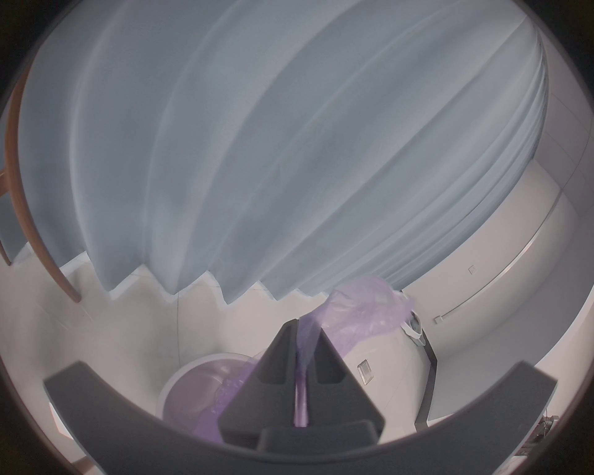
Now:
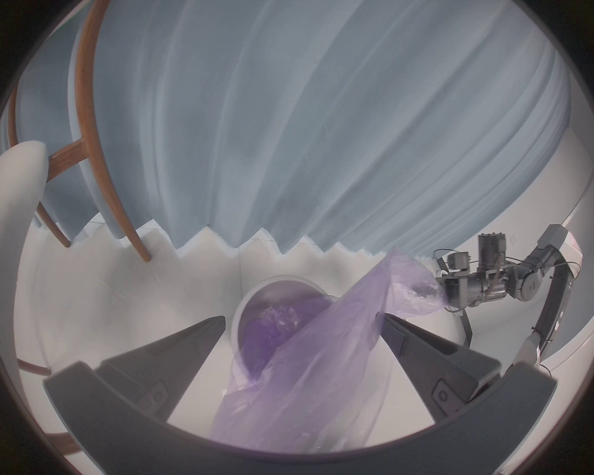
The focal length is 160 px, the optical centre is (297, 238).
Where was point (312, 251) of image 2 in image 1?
[264, 297]
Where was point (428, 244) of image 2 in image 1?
[390, 281]
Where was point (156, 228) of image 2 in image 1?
[88, 262]
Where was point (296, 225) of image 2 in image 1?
[242, 276]
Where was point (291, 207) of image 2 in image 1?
[237, 255]
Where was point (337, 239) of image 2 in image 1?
[295, 286]
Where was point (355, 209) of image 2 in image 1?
[311, 258]
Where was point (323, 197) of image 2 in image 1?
[272, 250]
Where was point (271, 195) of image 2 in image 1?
[213, 241]
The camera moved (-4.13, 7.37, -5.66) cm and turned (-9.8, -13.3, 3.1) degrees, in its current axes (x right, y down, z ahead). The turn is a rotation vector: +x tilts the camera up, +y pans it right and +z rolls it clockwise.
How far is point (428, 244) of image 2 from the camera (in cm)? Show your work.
In image 1: (390, 281)
Lens distortion: too large to triangulate
Depth ≈ 102.5 cm
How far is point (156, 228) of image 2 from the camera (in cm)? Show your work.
In image 1: (88, 262)
Lens distortion: too large to triangulate
Depth ≈ 43.6 cm
